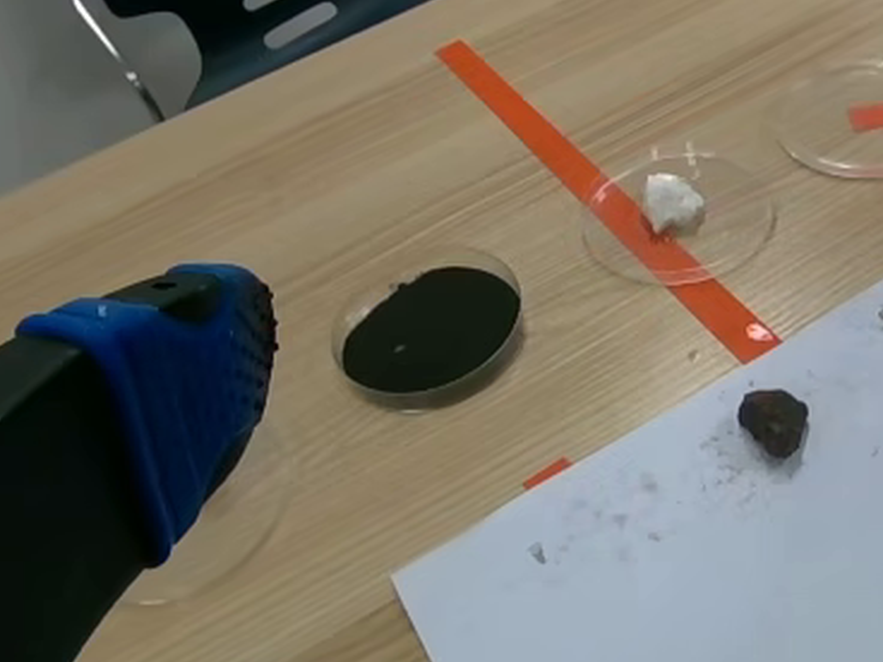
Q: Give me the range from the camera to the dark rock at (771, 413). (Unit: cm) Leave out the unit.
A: 34.9
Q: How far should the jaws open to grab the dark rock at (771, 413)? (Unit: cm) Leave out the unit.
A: 2.5
